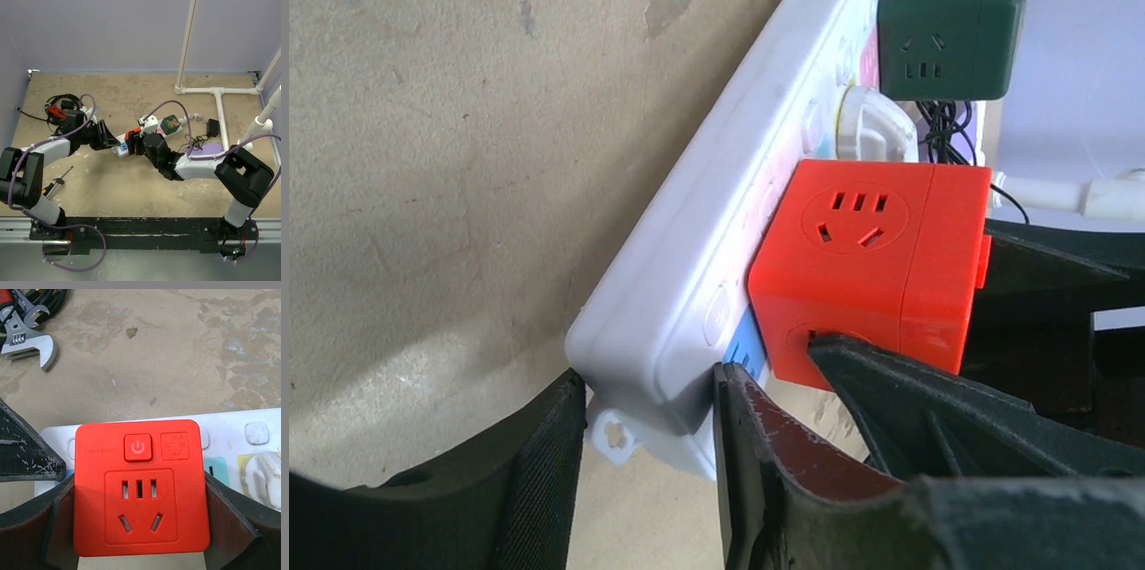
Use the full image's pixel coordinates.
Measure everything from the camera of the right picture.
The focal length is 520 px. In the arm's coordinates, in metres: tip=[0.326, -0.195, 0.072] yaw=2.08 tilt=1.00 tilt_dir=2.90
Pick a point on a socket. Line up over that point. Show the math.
Socket: at (699, 269)
Going straight down, the gripper lands at: (658, 370)
Offset right in the picture: about 0.000 m
Offset up in the picture: about 0.031 m
Picture right, in the arm's axes = (cos(yaw), sin(yaw)) = (cos(2.08), sin(2.08)) = (-0.487, 0.873)
Picture up, in the arm's axes = (-sin(yaw), cos(yaw)) = (-0.873, -0.487)
Move = offset right * picture right + offset up * picture up = 0.000 * (-0.487, 0.873) + 0.031 * (-0.873, -0.487) = (-0.027, -0.015) m
Goal = tip + move = (0.326, -0.195) + (-0.027, -0.015) = (0.299, -0.210) m
Length of the move = sqrt((-0.027)^2 + (-0.015)^2) = 0.031 m
Lined up before the move (within 0.02 m)? 0.031 >= 0.02, so no
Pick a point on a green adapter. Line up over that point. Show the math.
Green adapter: at (951, 43)
Going straight down, the gripper lands at: (658, 370)
Offset right in the picture: about 0.165 m
Offset up in the picture: about 0.120 m
Picture right, in the arm's axes = (cos(yaw), sin(yaw)) = (cos(2.08), sin(2.08)) = (-0.487, 0.873)
Picture up, in the arm's axes = (-sin(yaw), cos(yaw)) = (-0.873, -0.487)
Move = offset right * picture right + offset up * picture up = 0.165 * (-0.487, 0.873) + 0.120 * (-0.873, -0.487) = (-0.185, 0.086) m
Goal = tip + move = (0.326, -0.195) + (-0.185, 0.086) = (0.141, -0.109) m
Length of the move = sqrt((-0.185)^2 + 0.086^2) = 0.204 m
Lined up before the move (within 0.02 m)? 0.204 >= 0.02, so no
